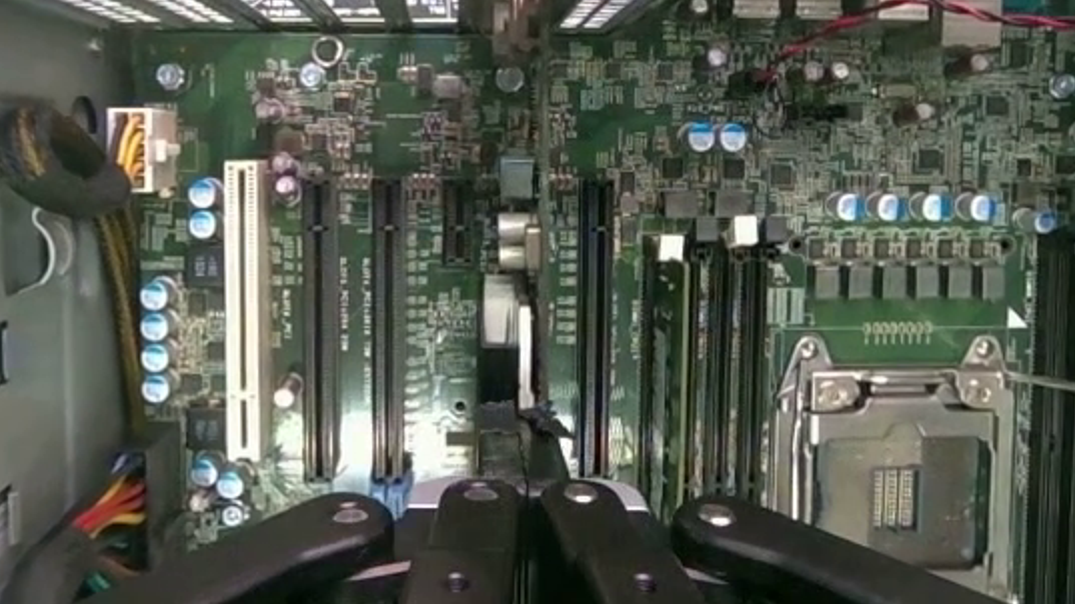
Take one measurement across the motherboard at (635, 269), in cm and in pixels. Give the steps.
Physical span ≈ 27.5 cm
Opposite edges: (142, 235), (1037, 297)
Span in pixels = √((1037 − 142)² + (297 − 235)²) = 897 px
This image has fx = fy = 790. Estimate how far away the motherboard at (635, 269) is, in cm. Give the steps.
Distance = focal length × physical span / span in pixels = 790 × 27.5 / 897 = 24.2 cm
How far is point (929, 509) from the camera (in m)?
0.243
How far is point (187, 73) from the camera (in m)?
0.232
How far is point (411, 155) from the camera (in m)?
0.235
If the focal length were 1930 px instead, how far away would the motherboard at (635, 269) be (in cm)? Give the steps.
Distance = focal length × physical span / span in pixels = 1930 × 27.5 / 897 = 59.2 cm
